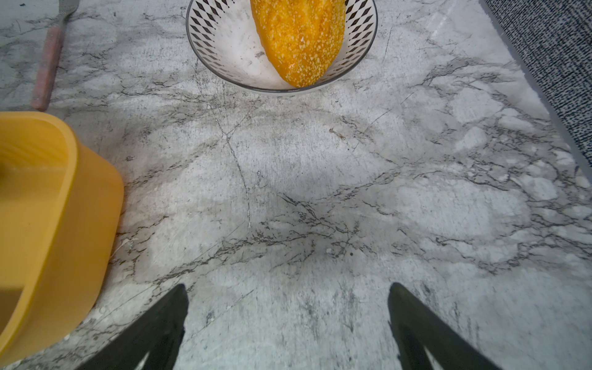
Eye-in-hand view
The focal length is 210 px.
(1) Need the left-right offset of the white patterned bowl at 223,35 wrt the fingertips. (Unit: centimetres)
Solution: 8.4cm to the left
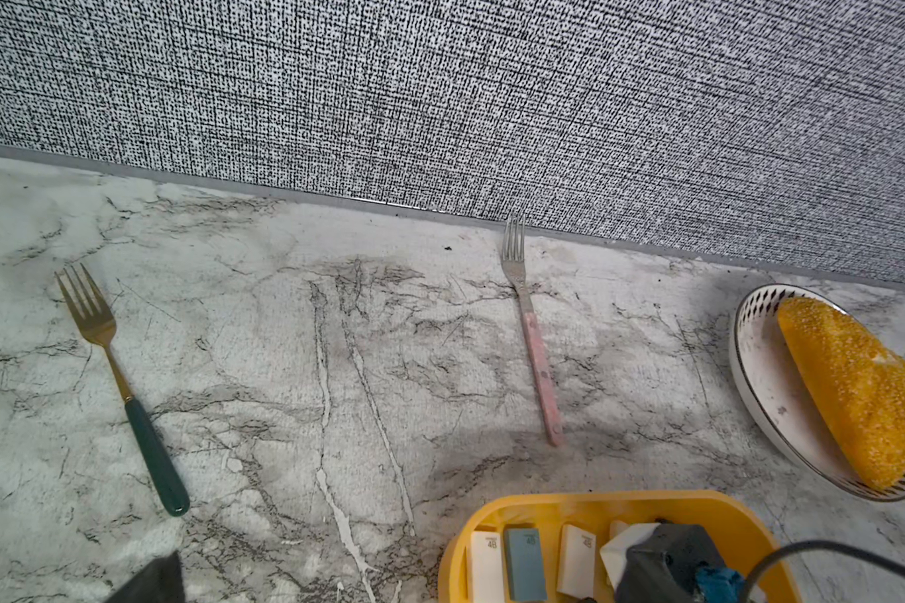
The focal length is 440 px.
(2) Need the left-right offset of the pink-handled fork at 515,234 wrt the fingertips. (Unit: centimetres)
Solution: 12.9cm to the right
